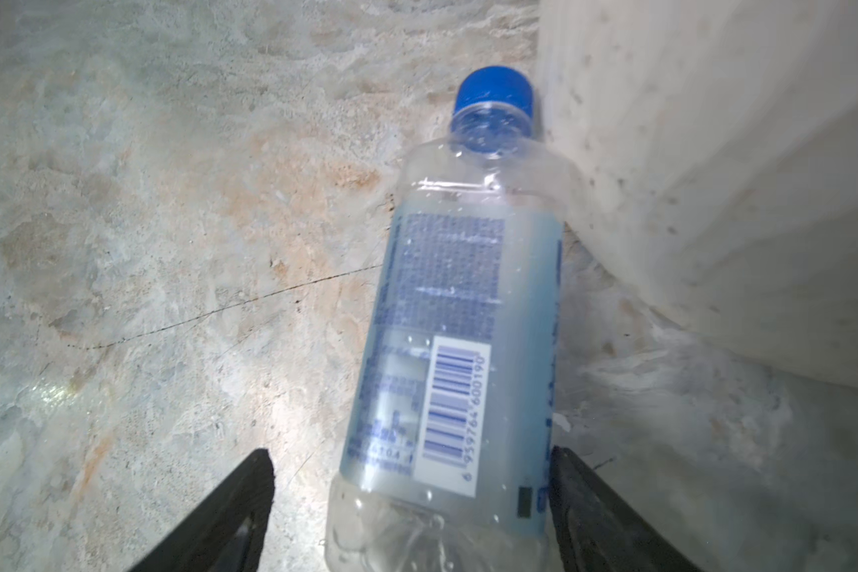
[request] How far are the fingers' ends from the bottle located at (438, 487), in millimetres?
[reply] 17 millimetres
